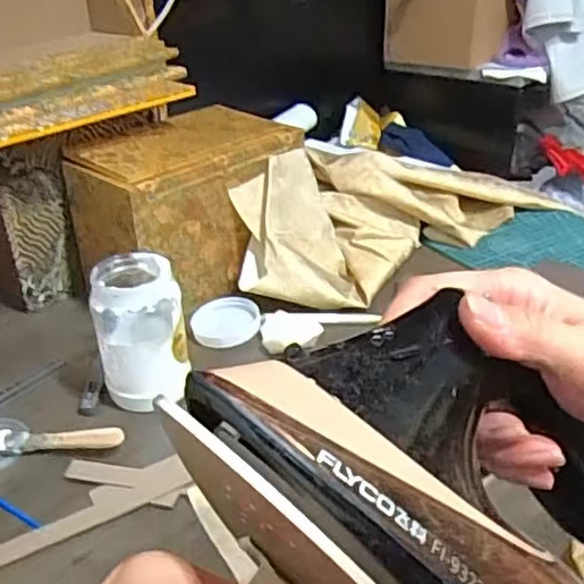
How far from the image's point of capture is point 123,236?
0.68 metres

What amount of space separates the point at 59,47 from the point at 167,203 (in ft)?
0.90

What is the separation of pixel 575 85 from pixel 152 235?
1.00m

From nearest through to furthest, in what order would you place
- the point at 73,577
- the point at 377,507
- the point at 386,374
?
1. the point at 377,507
2. the point at 386,374
3. the point at 73,577

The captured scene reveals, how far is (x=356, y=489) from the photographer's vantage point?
204 millimetres

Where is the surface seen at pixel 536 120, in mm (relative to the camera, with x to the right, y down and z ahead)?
(518, -364, 1498)

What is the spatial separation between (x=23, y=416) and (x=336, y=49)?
968 millimetres

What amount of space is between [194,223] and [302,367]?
0.50 meters

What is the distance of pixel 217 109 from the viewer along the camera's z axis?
2.684ft

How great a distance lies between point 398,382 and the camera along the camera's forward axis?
239mm

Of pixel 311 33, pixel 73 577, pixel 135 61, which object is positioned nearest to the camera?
pixel 73 577

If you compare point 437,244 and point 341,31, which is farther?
point 341,31

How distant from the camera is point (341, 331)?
706mm

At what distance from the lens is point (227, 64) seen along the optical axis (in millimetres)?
1232

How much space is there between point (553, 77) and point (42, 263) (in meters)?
1.01

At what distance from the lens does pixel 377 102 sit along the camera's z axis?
1.44 meters

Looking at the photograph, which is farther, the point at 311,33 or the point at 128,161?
the point at 311,33

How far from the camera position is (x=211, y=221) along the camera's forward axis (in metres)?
0.72

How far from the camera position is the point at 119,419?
0.58 metres

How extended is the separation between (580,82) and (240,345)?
1003mm

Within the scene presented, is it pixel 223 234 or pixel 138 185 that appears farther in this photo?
pixel 223 234

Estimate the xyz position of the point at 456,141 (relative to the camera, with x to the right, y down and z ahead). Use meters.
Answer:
(0.357, -0.330, 1.529)

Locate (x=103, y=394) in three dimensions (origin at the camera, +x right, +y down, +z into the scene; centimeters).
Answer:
(-17.1, 9.3, 60.8)
